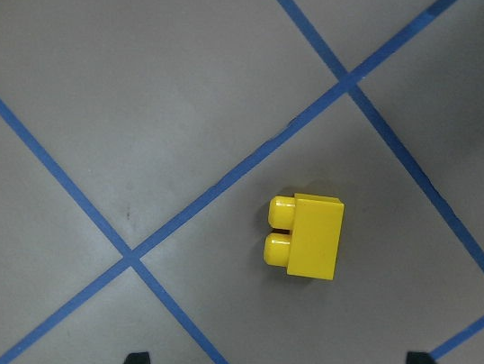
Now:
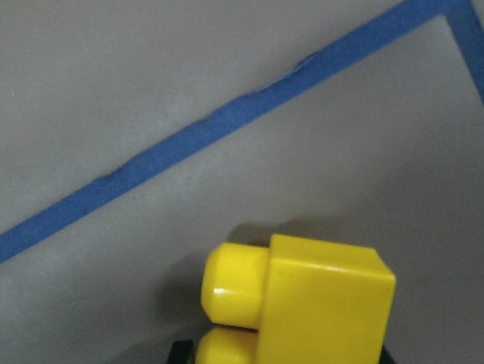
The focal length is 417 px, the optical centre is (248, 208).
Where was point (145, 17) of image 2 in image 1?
[220, 114]
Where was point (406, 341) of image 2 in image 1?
[363, 240]
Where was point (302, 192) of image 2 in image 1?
[301, 178]
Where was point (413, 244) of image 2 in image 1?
[357, 194]
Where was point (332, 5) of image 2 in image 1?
[300, 95]
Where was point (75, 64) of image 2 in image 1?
[192, 139]
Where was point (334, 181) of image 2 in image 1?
[314, 171]
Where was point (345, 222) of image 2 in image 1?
[323, 189]
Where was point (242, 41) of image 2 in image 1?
[263, 117]
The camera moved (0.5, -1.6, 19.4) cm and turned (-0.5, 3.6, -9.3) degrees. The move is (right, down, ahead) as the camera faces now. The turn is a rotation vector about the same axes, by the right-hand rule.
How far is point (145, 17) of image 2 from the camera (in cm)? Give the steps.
Match in image 1: (220, 114)
Lens distortion: small
With the camera's turn undone = (220, 114) rotated by (0.5, -3.6, 9.3) degrees = (210, 104)
Parallax in y = 104 − 17 = 87 px
Pixels from centre = 104 − 208 = -104 px
Depth = (focal length × move down − pixels from centre × move ahead) / parallax = (417 × (-1.6) − (-104) × 19.4) / 87 = (-667.2 − (-2017.6)) / 87 = 1350.4 / 87 = 15.5 cm
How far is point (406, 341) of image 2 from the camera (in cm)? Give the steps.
Match in image 1: (363, 240)
Lens distortion: small
With the camera's turn undone = (363, 240) rotated by (0.5, -3.6, 9.3) degrees = (329, 252)
Parallax in y = 252 − 341 = -89 px
Pixels from centre = 252 − 208 = 44 px
Depth = (focal length × move down − pixels from centre × move ahead) / parallax = (417 × (-1.6) − 44 × 19.4) / (-89) = (-667.2 − 853.6) / (-89) = -1520.8 / (-89) = 17.1 cm
